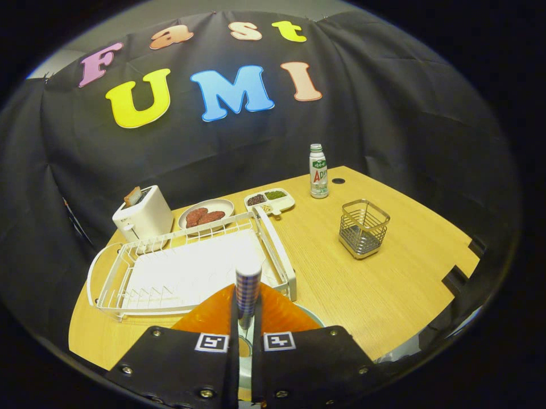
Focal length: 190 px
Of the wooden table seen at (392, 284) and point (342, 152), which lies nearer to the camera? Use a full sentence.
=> Measured from the camera, the closer of the wooden table seen at (392, 284) and point (342, 152) is the wooden table seen at (392, 284).
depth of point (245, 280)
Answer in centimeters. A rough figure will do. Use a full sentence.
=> The z-distance from the camera to point (245, 280) is 9 centimeters.
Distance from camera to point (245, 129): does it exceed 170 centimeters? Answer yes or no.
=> No.
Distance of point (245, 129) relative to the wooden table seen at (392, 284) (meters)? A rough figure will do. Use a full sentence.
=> Taking depth into account, the wooden table seen at (392, 284) and point (245, 129) are 0.81 meters apart.
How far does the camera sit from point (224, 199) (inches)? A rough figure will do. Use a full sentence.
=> Point (224, 199) has a depth from the camera of 27 inches.
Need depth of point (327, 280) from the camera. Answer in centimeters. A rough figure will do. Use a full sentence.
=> Point (327, 280) is at a depth of 32 centimeters.
